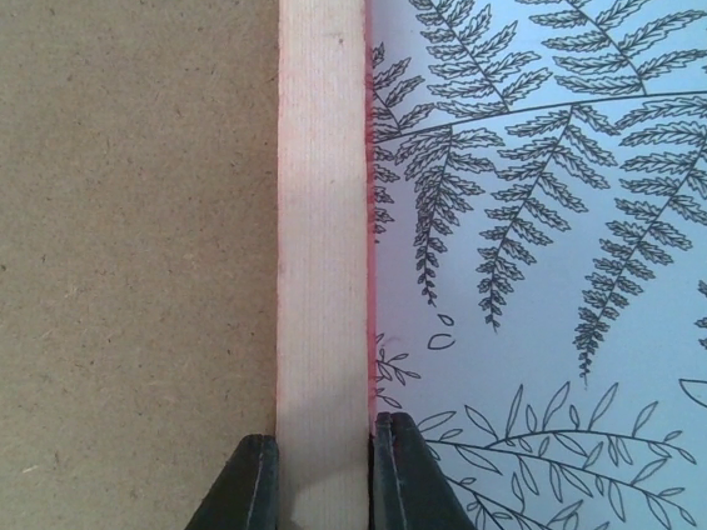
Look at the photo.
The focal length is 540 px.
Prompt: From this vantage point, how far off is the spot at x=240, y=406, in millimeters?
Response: roughly 99 millimeters

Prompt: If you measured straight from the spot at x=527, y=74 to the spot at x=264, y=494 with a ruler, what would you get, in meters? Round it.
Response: roughly 0.09 meters

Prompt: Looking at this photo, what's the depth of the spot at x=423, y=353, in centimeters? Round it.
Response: roughly 11 centimeters

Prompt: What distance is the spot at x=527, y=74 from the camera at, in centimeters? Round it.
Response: roughly 11 centimeters

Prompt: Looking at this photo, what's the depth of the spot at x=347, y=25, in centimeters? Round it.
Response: roughly 10 centimeters

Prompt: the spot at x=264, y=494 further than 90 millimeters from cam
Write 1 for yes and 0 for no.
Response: 0

